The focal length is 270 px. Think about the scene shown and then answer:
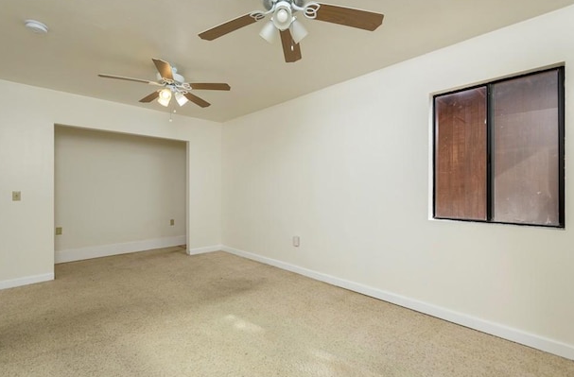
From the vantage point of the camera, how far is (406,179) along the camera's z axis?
110 inches

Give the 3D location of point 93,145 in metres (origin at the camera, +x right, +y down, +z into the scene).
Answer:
(-3.38, -0.74, 4.72)

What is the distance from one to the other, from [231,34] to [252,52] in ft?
1.10

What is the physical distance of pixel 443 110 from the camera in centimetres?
269

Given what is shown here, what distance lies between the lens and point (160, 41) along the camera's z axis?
2.34 metres

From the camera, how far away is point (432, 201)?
2683mm

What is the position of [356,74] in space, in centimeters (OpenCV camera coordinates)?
(78, -128, 310)

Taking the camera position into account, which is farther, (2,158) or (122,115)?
(122,115)

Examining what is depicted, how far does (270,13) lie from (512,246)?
8.14 feet

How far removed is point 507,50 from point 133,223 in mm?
5824

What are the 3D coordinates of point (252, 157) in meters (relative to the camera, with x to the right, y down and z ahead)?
(-0.57, -0.52, 4.58)

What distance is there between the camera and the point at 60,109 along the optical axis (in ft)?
11.8

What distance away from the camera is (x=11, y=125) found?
10.7 ft

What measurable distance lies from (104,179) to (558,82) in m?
6.02

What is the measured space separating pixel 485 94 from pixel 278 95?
232 centimetres

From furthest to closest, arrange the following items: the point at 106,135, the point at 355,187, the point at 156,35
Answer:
1. the point at 106,135
2. the point at 355,187
3. the point at 156,35

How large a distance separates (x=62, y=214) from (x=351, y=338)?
4819mm

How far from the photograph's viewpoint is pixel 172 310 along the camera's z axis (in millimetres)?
2632

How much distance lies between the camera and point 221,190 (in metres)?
5.27

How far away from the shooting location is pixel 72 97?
3659 millimetres

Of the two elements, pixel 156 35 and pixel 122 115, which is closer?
pixel 156 35

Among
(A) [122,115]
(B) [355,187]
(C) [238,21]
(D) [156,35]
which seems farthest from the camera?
(A) [122,115]
